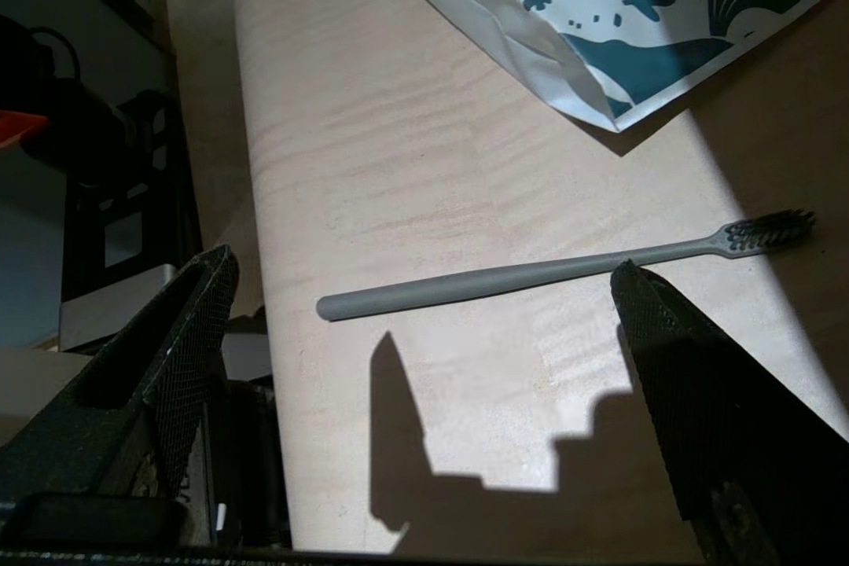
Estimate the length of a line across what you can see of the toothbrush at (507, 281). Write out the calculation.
Real span ≈ 17.7 cm
Edge pixels: (320, 316), (814, 225)
Span in pixels = √((814 − 320)² + (316 − 225)²) = 502 px
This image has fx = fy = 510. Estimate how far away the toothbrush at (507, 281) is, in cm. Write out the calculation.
Depth = focal length × real span / span in pixels = 510 × 17.7 / 502 = 18.0 cm
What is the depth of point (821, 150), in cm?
17.0
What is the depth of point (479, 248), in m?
0.21
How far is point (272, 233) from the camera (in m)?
0.26
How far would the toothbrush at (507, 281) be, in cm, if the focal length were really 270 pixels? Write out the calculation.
Depth = focal length × real span / span in pixels = 270 × 17.7 / 502 = 9.5 cm
